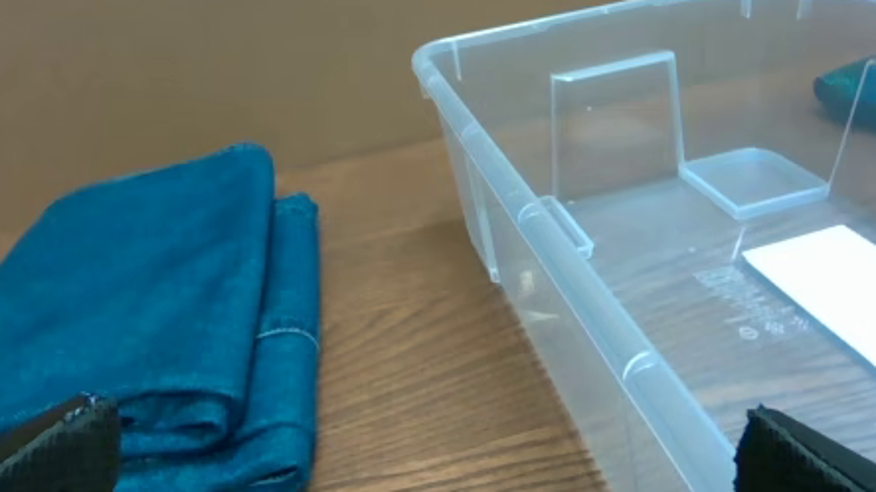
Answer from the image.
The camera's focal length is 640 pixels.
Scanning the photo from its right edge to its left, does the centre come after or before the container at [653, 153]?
after
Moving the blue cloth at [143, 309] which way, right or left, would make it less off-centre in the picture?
right
